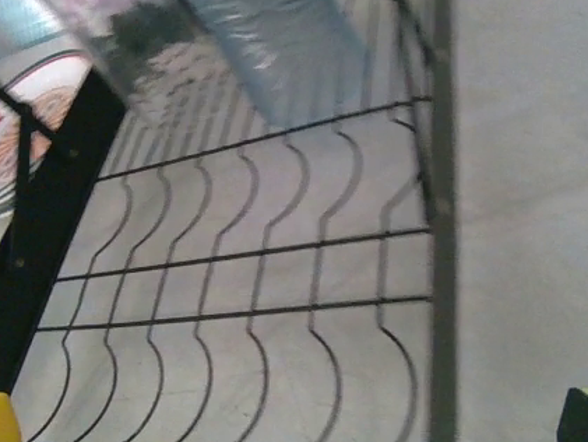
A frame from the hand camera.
**700 mm: is the point at x=401, y=70 farther than that from the camera? Reply YES or NO.**
NO

**The point at x=323, y=430: more than 450 mm from the lens or not? Reply YES or NO.**
NO

**Is the point at x=254, y=133 less than 170 mm away from where the picture was taken? Reply YES or NO.**
NO

**Depth estimate for the point at x=201, y=397, please. Tell me briefly.**
The depth is 305 mm.

**Work out how far the point at x=576, y=17 is from the point at x=254, y=133. Tell me briefly.**
Close to 213 mm.

